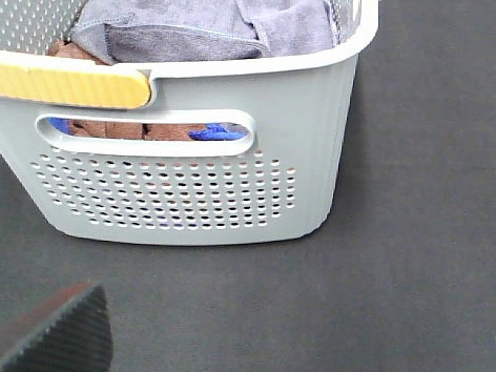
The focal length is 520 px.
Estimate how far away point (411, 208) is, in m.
0.447
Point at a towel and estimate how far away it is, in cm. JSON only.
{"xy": [202, 5], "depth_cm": 51.4}
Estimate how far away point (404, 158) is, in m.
0.483
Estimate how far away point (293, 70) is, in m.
0.269
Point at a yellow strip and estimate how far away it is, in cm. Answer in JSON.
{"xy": [62, 82], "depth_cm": 25.9}
